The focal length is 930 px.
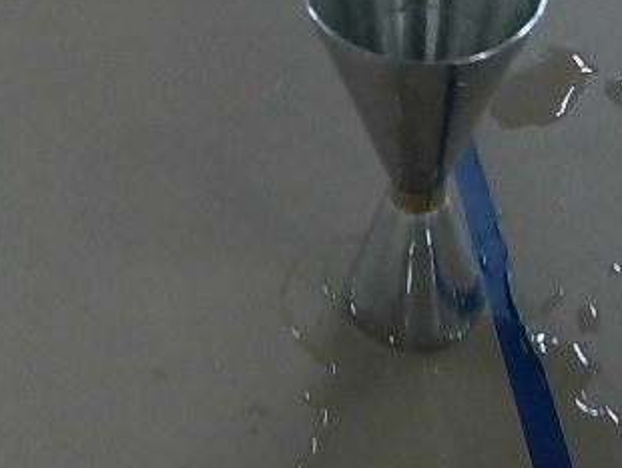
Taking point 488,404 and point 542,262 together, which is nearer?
point 488,404

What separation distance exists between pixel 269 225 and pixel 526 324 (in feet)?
0.276

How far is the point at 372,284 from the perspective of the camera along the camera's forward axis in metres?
0.262

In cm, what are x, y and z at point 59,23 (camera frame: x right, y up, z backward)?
(-8.9, 7.5, -34.9)

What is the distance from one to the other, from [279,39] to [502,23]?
0.516 ft

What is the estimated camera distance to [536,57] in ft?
1.062

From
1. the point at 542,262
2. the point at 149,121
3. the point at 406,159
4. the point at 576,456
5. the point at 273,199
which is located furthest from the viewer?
the point at 149,121

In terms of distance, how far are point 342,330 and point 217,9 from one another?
0.142 meters

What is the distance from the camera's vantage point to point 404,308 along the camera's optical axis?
25.8 cm

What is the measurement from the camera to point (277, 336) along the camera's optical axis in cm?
26.9

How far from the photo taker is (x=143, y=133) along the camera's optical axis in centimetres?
31.6

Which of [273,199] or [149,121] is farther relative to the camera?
[149,121]

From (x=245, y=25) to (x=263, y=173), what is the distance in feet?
0.225

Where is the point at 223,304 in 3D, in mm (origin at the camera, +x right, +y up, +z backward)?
(-25, -20, -276)

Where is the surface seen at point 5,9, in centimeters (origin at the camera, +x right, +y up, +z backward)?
(-10.9, 8.1, -35.5)

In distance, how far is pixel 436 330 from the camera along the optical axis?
0.856 feet

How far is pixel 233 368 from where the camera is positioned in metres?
0.264

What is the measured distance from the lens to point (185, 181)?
304 millimetres

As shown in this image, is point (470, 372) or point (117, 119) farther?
point (117, 119)

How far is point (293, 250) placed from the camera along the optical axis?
0.937 ft

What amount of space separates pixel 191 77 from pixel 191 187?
48 mm

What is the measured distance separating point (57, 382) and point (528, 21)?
0.165m

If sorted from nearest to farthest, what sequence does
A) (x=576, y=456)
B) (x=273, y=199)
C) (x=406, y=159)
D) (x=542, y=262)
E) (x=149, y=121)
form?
(x=406, y=159) < (x=576, y=456) < (x=542, y=262) < (x=273, y=199) < (x=149, y=121)
